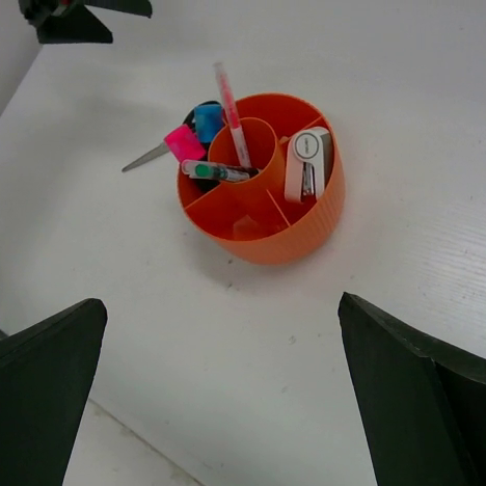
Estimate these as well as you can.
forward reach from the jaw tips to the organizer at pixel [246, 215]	7.8 inches.
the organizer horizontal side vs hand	Right.
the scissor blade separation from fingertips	16.9 inches.
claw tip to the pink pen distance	9.3 inches.
